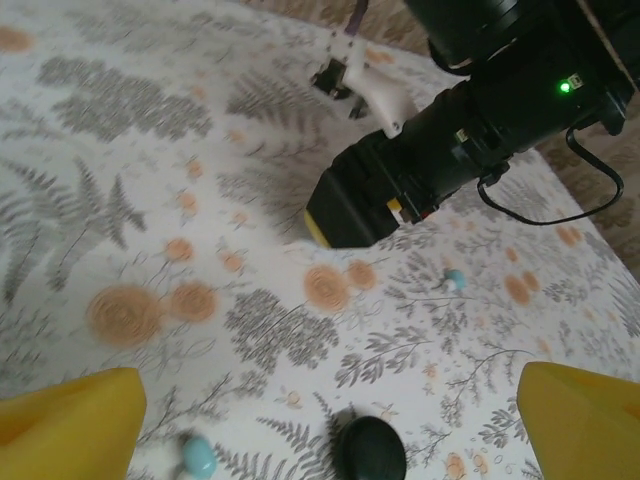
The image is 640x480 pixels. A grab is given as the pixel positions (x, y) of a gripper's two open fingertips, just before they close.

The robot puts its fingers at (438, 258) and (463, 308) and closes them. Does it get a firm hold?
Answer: Yes

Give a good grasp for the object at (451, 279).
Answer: [[442, 265], [458, 300]]

